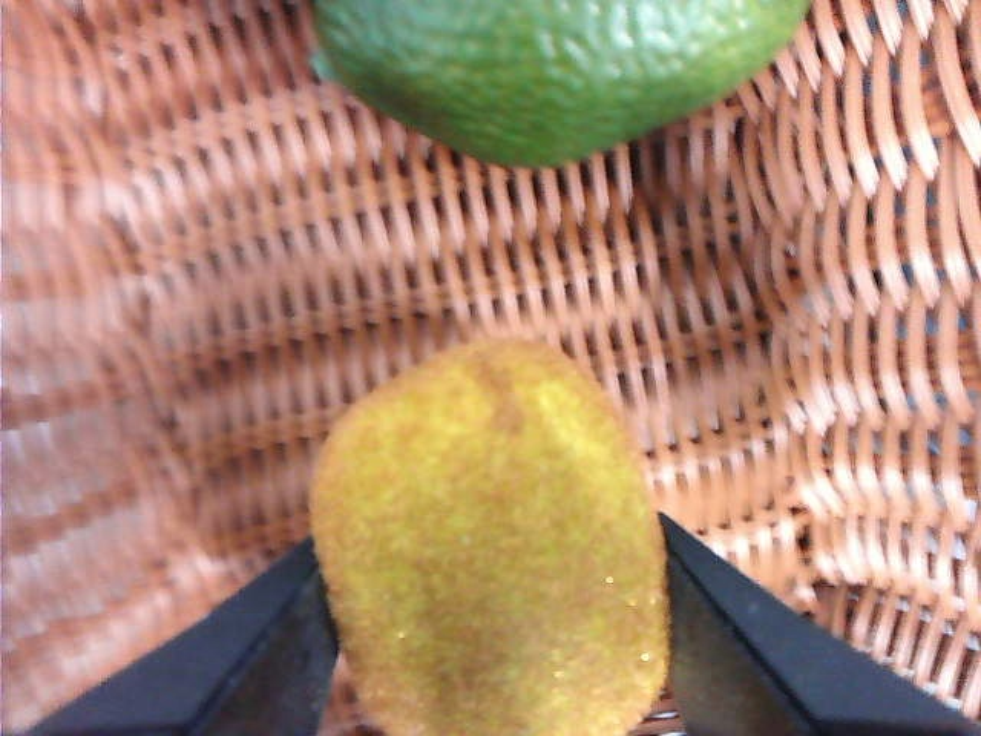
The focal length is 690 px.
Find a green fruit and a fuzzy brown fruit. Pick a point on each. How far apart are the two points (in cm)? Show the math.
Green fruit: pixel (552, 69), depth ≈ 10.4 cm
Fuzzy brown fruit: pixel (491, 537), depth ≈ 9.8 cm
Gap across the image ≈ 6.9 cm
Depth gap = 10.4 - 9.8 = 0.6 cm
Distance = √(gap across the image² + depth gap²) = √(6.9² + 0.6²) = 6.9 cm
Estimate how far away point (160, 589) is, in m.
0.14
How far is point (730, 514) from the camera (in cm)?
15.4
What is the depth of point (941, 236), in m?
0.11
